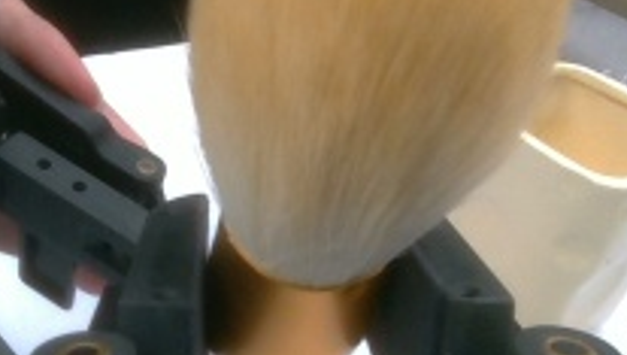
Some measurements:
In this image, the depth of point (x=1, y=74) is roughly 5.9 inches.
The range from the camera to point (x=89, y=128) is 6.1 inches.
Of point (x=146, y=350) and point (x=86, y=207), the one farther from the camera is point (x=86, y=207).
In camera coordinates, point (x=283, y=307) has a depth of 3.2 inches.
